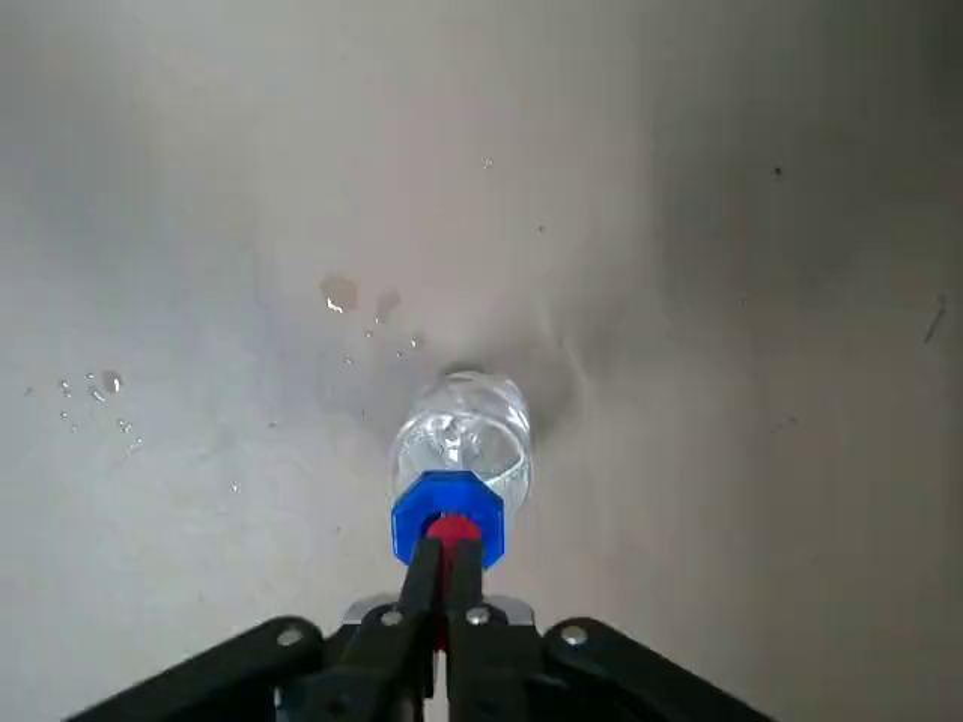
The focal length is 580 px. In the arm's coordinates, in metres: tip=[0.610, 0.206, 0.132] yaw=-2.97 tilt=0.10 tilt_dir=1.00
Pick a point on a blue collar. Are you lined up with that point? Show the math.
Blue collar: pixel (444, 507)
Going straight down, the gripper lands at: (483, 428)
Gap right in the picture ≈ -0.005 m
Gap up in the picture ≈ 0.008 m (as if seen from straight overhead; perspective puts the point's pixel below the landing spot)
Picture right, in the arm's axes = (cos(yaw), sin(yaw)) = (cos(-2.97), sin(-2.97)) = (-0.985, -0.171)
Picture up, in the arm's axes = (-sin(yaw), cos(yaw)) = (0.171, -0.985)
Move = gap right * picture right + gap up * picture up = -0.005 * (-0.985, -0.171) + 0.008 * (0.171, -0.985) = (0.006, -0.007) m
New position = tip + move = (0.610, 0.206) + (0.006, -0.007) = (0.616, 0.199) m
Length of the move = sqrt(0.006^2 + (-0.007)^2) = 0.009 m
Lined up (within 0.02 m)? 0.009 < 0.02, so yes
